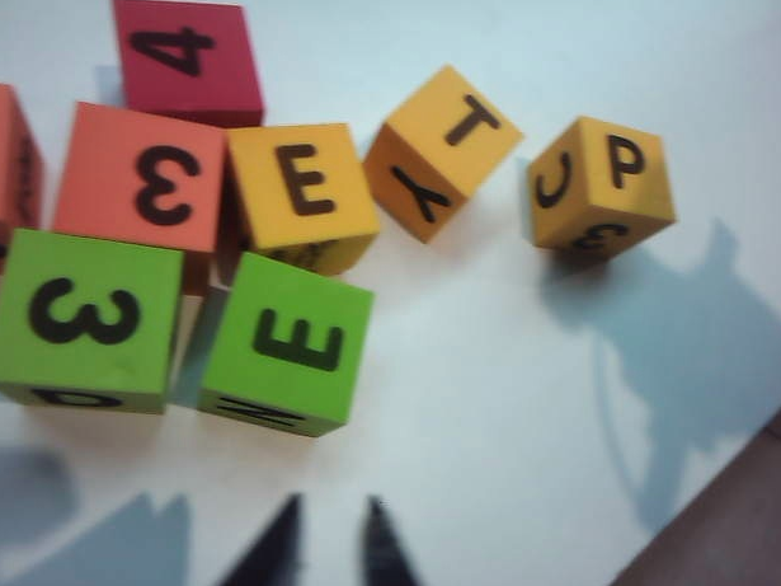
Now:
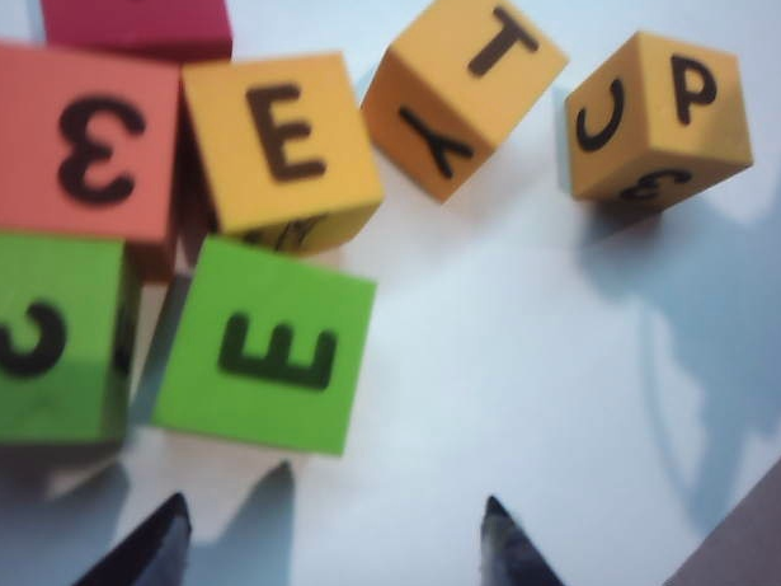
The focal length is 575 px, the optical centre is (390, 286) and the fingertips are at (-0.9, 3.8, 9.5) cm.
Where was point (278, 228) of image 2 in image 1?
[298, 248]
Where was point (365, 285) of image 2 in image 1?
[365, 293]
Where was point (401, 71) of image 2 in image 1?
[394, 140]
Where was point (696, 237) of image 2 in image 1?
[639, 280]
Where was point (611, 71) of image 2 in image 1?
[561, 146]
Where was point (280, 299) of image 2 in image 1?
[299, 300]
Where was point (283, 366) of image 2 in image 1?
[302, 350]
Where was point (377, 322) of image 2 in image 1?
[376, 329]
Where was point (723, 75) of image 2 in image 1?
[649, 151]
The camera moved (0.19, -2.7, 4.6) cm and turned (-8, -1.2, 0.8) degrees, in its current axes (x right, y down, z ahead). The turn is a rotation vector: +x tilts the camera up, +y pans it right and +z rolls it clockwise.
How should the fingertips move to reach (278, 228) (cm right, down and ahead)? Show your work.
Match in image 1: (298, 248)
Lens distortion: small
Without the rotation = (298, 248) rotated by (8, 1.2, -0.8) degrees = (308, 168)
Shift in y = 168 - 228 = -60 px
Pixels from centre = 168 - 286 = -118 px
Depth = (focal length * move down - pixels from centre * move ahead) / shift = (575 * (-2.7) - (-118) * 4.6) / (-60) = (-1552.5 - (-542.8)) / (-60) = -1009.7 / (-60) = 16.8 cm
Right of the camera = (x - centre x) * depth / focal length = (278 - 390) * 16.8 / 575 = -3.3 cm
Down from the camera = (y - centre y) * depth / focal length = (228 - 286) * 16.8 / 575 = -1.7 cm
From the fingertips = (right, down, depth) - fingertips = (-3.3, -1.7, 16.8) - (-0.9, 3.8, 9.5) = (-2.4, -5.5, 7.3) cm
Between the fingers? no
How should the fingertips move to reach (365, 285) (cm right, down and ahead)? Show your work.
Match in image 1: (365, 293)
Lens distortion: small
Without the rotation = (365, 293) rotated by (8, 1.2, -0.8) degrees = (376, 213)
Shift in y = 213 - 285 = -72 px
Pixels from centre = 213 - 286 = -73 px
Depth = (focal length * move down - pixels from centre * move ahead) / shift = (575 * (-2.7) - (-73) * 4.6) / (-72) = (-1552.5 - (-335.8)) / (-72) = -1216.7 / (-72) = 16.9 cm
Right of the camera = (x - centre x) * depth / focal length = (365 - 390) * 16.9 / 575 = -0.7 cm
Down from the camera = (y - centre y) * depth / focal length = (285 - 286) * 16.9 / 575 = 0.0 cm
From the fingertips = (right, down, depth) - fingertips = (-0.7, 0.0, 16.9) - (-0.9, 3.8, 9.5) = (0.2, -3.8, 7.4) cm
Between the fingers? no
